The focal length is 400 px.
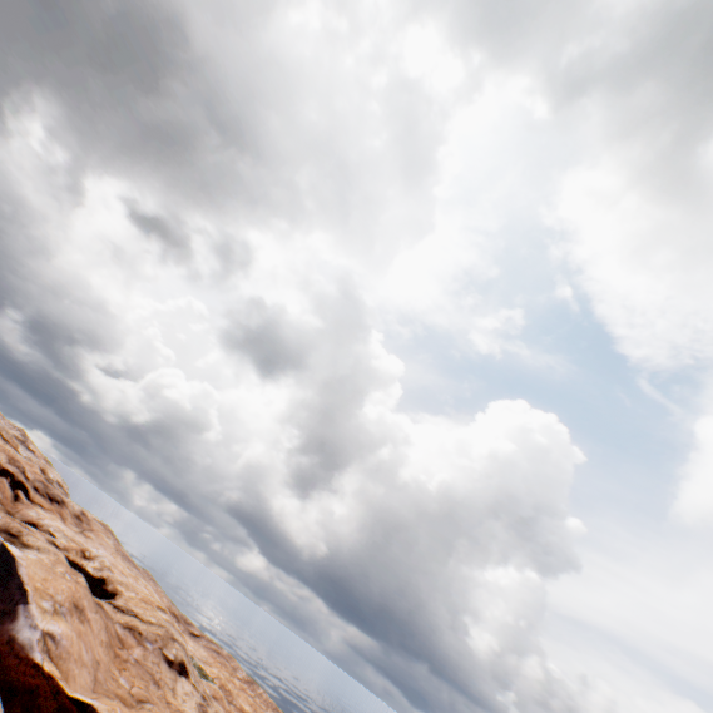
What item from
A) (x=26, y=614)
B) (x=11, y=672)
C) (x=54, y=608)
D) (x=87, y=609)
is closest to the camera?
(x=11, y=672)

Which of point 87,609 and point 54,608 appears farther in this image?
point 87,609

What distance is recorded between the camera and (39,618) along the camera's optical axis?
21.9m

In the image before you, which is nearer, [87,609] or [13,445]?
[87,609]

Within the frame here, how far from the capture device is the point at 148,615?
3415cm

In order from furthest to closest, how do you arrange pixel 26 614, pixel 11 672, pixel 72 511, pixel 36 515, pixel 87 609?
pixel 72 511
pixel 36 515
pixel 87 609
pixel 26 614
pixel 11 672

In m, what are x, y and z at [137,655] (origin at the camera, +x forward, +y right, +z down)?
(29.33, -15.35, 20.95)

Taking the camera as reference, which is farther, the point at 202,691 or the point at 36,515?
the point at 36,515

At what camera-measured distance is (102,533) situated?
51029mm

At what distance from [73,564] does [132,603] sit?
19.2ft

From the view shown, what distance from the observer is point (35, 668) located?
64.9 feet

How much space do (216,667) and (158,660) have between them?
2397 centimetres

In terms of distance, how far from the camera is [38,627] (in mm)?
21494

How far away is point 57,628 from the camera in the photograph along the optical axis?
22.5m

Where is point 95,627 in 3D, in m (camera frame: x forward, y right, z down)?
(26.69, -16.62, 17.23)

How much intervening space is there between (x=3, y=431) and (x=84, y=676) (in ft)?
147

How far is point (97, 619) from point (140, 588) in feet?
72.3

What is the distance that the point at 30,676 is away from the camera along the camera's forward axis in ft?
64.2

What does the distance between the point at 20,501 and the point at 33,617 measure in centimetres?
2613

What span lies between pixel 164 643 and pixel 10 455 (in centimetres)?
2657

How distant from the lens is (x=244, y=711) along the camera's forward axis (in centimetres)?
4545

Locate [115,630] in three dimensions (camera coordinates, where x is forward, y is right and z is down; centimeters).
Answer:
(2904, -1670, 1902)

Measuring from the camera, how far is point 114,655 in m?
27.8
